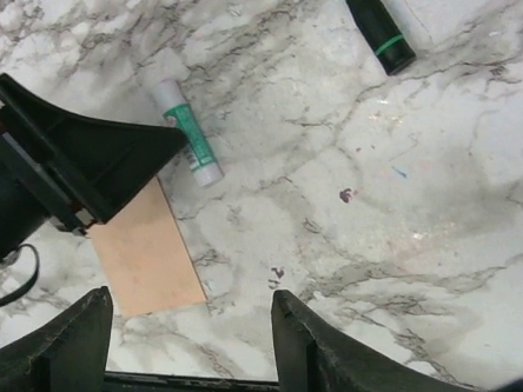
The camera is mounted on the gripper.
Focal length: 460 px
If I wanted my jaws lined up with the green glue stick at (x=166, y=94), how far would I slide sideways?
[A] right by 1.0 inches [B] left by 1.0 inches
B

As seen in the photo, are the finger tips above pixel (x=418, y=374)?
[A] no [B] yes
B

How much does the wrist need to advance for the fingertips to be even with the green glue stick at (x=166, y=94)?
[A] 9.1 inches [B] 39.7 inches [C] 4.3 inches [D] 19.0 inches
A

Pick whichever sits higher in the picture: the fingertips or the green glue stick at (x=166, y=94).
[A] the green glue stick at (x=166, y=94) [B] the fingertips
A

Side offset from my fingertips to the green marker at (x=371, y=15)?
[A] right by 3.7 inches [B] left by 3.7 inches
A

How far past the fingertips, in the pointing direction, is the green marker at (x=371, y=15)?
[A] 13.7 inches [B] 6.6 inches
B

